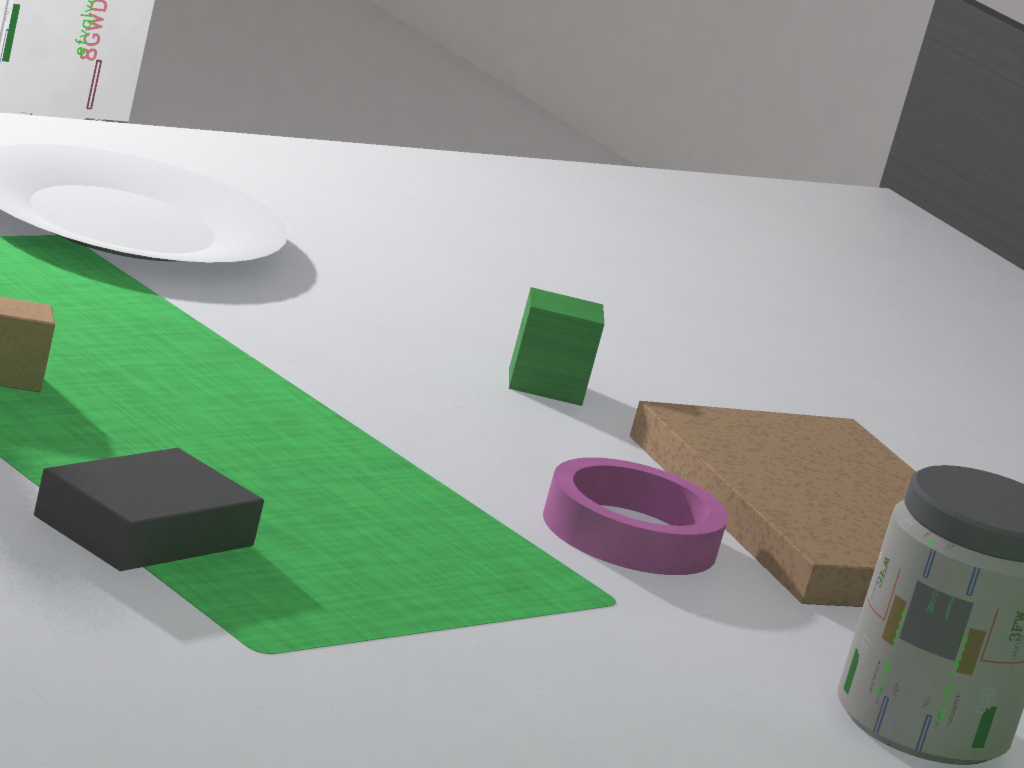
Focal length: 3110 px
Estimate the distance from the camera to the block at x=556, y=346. 1.86 metres
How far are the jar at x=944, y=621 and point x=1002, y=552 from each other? 0.04 metres
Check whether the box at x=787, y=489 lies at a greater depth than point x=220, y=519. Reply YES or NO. YES
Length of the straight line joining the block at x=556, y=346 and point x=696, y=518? 0.20 metres
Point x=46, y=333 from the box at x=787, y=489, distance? 0.42 metres
